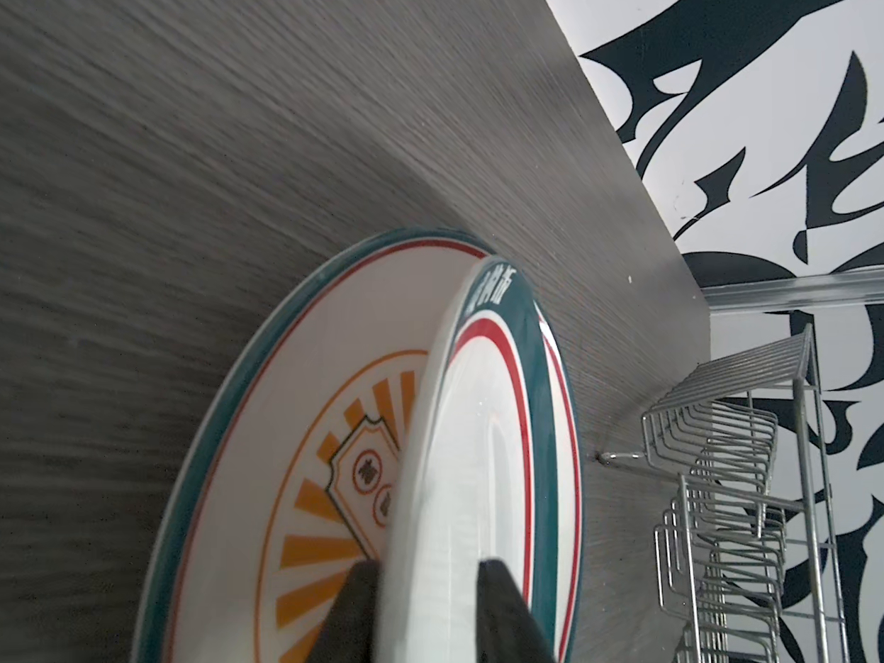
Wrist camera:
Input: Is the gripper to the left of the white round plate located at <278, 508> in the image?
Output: no
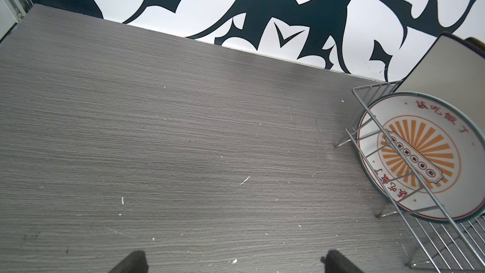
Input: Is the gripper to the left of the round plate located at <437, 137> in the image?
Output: yes
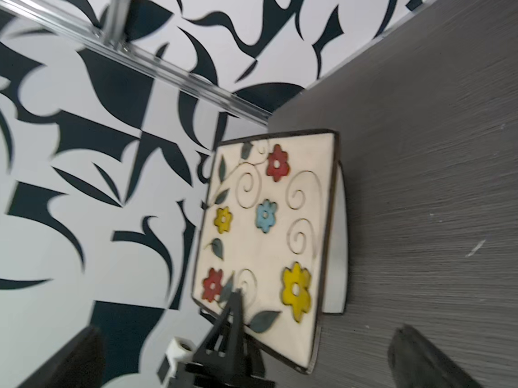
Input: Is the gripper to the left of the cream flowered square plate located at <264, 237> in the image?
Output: yes
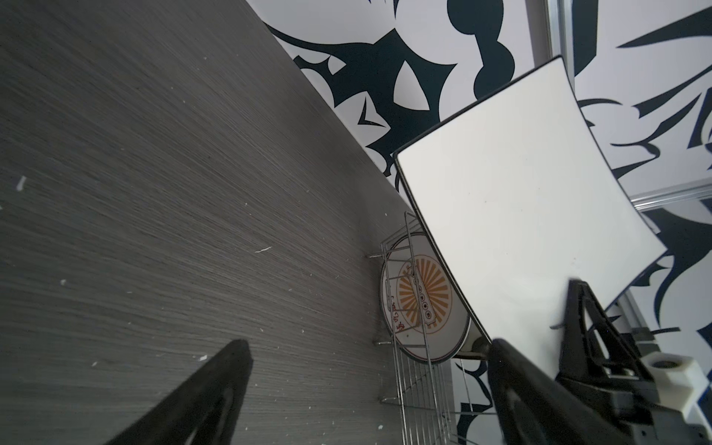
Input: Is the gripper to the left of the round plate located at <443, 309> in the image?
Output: yes
